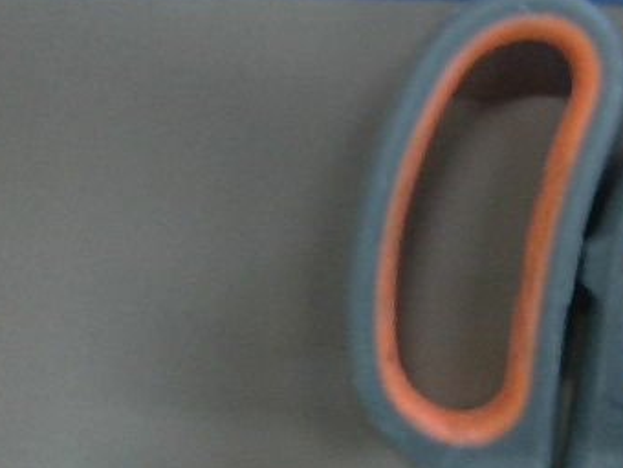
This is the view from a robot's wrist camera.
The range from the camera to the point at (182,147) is 0.14 meters.
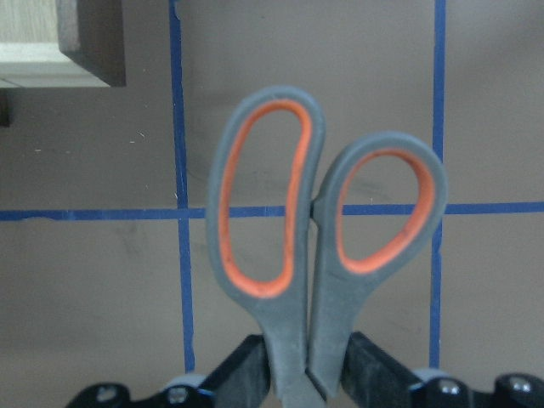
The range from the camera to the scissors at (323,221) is 0.13 meters.
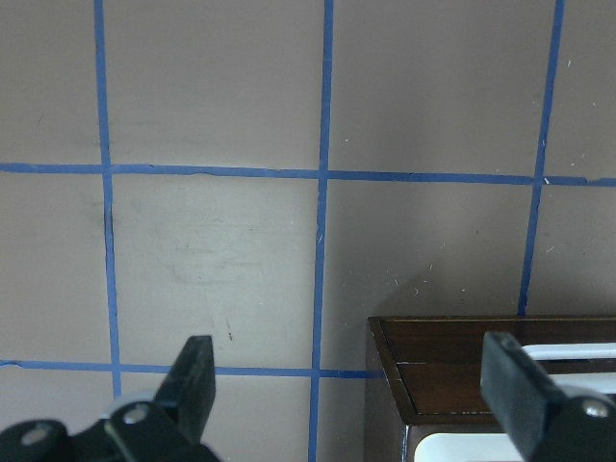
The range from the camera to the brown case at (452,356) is 0.42 meters.
